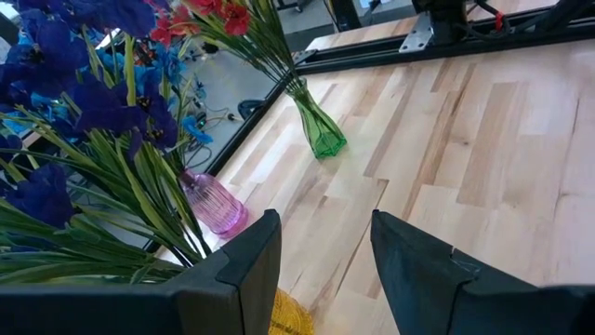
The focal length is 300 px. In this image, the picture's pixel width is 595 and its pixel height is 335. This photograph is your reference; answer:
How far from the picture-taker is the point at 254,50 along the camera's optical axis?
0.354 m

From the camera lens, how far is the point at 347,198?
0.421 m

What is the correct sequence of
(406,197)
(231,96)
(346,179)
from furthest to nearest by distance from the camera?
(231,96) → (346,179) → (406,197)

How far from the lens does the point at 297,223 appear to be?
433 millimetres

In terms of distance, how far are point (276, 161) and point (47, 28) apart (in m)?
0.432

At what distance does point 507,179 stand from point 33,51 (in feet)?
1.335

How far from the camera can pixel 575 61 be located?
39.6cm

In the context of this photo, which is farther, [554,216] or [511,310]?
[554,216]

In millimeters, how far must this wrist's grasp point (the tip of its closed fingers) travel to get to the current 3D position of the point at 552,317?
74

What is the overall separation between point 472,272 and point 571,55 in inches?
20.07

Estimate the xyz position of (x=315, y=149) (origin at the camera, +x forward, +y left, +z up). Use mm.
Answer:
(496, -25, 34)

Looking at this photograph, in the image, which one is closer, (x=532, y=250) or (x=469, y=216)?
(x=532, y=250)

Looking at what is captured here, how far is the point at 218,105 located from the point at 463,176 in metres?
3.007

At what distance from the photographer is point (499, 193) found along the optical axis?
327 mm

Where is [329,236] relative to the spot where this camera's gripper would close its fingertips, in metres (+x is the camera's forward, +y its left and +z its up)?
(0.283, -0.028, -0.068)

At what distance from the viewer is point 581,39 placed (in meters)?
0.414

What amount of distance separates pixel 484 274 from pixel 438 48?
558mm

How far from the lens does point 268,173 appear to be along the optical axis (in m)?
0.543

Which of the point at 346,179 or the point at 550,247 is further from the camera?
the point at 346,179

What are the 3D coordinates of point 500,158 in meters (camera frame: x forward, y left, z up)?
(0.353, -0.237, 0.014)

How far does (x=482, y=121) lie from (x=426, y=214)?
0.161m

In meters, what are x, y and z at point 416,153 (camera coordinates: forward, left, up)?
(0.418, -0.161, 0.024)

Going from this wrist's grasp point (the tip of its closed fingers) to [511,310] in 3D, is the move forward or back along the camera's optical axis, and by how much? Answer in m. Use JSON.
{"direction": "back", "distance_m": 0.065}

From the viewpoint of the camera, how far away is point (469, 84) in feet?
1.504

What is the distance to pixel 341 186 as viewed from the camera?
0.440 m

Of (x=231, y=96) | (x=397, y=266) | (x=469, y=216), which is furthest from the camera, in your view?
(x=231, y=96)

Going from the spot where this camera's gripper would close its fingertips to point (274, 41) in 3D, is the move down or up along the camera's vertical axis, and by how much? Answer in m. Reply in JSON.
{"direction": "up", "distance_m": 0.166}
